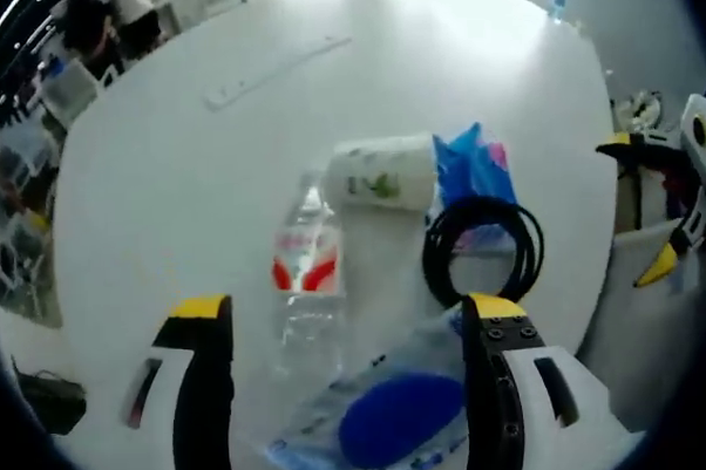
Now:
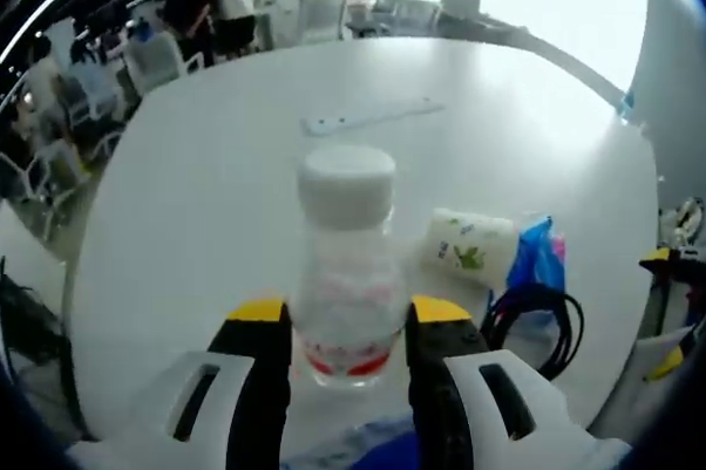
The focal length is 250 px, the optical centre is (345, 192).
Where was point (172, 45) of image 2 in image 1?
[83, 69]
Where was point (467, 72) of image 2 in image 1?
[373, 0]
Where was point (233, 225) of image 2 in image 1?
[167, 223]
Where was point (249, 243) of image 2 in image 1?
[183, 235]
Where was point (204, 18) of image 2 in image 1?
[108, 30]
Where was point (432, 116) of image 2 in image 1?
[336, 52]
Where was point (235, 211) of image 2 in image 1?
[165, 209]
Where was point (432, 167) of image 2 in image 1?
[340, 102]
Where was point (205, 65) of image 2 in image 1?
[118, 74]
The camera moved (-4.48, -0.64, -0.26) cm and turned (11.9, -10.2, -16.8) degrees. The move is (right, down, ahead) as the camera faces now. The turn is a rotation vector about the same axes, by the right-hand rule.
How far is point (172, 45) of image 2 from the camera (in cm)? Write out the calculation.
Match in image 1: (83, 69)
Lens distortion: too large to triangulate
Depth ≈ 128.2 cm
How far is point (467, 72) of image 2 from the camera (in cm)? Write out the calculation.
Match in image 1: (373, 0)
Lens distortion: too large to triangulate
Depth ≈ 64.3 cm
